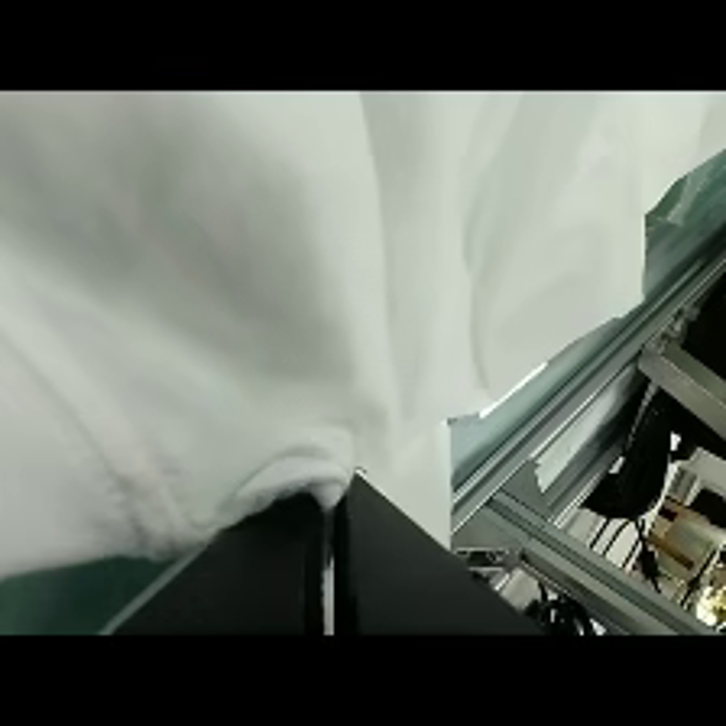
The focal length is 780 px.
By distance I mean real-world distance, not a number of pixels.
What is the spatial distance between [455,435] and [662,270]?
0.708 feet

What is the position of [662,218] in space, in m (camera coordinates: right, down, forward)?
(0.173, -0.083, 0.414)

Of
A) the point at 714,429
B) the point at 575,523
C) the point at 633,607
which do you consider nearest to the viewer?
the point at 633,607

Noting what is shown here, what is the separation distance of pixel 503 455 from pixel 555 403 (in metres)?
0.06

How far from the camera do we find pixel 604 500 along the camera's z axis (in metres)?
0.57

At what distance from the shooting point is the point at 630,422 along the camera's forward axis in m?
0.57

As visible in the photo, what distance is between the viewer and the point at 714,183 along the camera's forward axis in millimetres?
453

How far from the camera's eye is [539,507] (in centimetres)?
37.3

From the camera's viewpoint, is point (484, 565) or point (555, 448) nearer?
point (484, 565)

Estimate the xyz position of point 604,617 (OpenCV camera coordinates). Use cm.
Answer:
(11.7, 10.6, 34.2)

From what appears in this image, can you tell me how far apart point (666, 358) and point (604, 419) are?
84 mm

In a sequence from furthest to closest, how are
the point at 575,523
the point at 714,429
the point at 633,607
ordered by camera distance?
the point at 575,523 → the point at 714,429 → the point at 633,607

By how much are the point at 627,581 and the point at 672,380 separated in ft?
0.53

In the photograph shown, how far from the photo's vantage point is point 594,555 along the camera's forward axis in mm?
356

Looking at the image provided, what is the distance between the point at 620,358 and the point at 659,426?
12.2cm

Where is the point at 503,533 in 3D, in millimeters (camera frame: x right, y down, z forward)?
(76, 72, 357)

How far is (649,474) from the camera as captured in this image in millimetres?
561

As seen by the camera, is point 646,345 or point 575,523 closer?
point 646,345

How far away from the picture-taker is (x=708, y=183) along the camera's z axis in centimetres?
44.3

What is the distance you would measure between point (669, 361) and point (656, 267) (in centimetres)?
5.8

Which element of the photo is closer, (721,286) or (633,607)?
(633,607)

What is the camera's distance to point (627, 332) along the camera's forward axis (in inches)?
18.04

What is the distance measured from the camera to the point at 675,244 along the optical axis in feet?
1.50
